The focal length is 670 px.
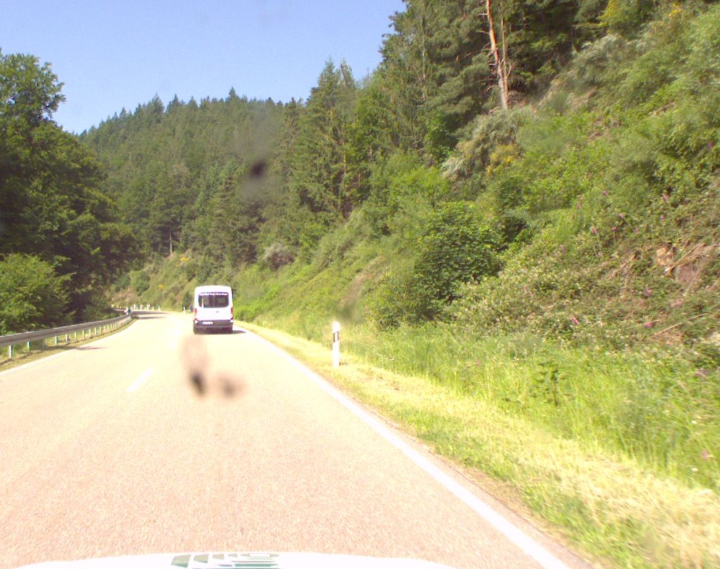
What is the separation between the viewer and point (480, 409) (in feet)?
32.2

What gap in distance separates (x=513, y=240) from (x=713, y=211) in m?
8.71

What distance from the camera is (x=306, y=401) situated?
1042 centimetres

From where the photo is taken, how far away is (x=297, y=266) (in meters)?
64.8

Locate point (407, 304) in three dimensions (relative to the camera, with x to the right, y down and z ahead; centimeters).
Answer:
(137, 68, 2309)

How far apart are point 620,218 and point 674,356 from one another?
6.03 m

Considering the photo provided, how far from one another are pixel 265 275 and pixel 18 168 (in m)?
30.2

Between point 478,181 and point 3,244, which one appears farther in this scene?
point 3,244

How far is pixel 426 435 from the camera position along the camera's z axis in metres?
7.89

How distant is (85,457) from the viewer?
6326mm

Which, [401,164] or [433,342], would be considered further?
[401,164]

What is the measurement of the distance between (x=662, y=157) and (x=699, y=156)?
69 cm

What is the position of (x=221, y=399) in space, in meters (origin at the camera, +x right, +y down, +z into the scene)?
(-2.25, 1.82, 10.44)

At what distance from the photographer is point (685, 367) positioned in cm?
1023

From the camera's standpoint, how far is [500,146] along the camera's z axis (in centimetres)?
3611

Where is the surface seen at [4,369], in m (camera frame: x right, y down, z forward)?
(-8.97, 2.12, 15.33)

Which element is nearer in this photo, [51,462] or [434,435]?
[51,462]

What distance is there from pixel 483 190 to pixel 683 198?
72.4 ft

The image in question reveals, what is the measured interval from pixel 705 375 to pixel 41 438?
25.9 feet

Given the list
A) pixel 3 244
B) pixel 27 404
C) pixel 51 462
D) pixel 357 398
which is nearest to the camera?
pixel 51 462

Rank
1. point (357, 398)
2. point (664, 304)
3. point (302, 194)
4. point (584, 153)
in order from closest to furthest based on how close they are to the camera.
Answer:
1. point (357, 398)
2. point (664, 304)
3. point (584, 153)
4. point (302, 194)

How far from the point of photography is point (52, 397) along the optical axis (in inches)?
406

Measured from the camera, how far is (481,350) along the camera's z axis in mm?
15319
